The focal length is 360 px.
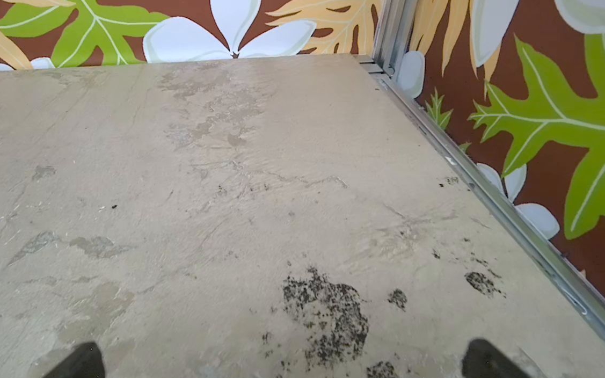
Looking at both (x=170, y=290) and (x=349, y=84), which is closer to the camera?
(x=170, y=290)

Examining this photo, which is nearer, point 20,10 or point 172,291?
point 172,291

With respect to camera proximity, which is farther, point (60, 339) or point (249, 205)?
point (249, 205)

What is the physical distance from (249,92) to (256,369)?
0.897ft

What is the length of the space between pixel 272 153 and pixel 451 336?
184 millimetres

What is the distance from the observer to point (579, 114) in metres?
0.301

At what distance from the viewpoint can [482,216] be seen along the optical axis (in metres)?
0.292

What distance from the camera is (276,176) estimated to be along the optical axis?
0.299 metres

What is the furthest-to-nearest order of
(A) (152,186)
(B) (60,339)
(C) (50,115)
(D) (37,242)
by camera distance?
(C) (50,115) → (A) (152,186) → (D) (37,242) → (B) (60,339)

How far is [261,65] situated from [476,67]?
24.5 centimetres

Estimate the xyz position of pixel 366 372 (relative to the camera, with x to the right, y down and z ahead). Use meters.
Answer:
(0.033, 0.089, 0.201)

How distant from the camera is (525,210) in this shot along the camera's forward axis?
14.41 inches

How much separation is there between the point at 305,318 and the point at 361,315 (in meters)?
0.033

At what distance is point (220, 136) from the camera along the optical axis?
331 millimetres

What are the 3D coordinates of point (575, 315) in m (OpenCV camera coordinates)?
(0.166, 0.072, 0.239)

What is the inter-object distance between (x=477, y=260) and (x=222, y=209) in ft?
0.596

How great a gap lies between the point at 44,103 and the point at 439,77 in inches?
17.60

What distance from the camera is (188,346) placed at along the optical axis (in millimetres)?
198

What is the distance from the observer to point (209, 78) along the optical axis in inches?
15.90

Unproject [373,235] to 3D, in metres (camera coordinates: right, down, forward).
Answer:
(0.050, 0.030, 0.266)

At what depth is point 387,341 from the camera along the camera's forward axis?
214mm

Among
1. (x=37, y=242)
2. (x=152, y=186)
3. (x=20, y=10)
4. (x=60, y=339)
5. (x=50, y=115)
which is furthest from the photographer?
(x=20, y=10)

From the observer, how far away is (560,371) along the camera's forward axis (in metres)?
0.214
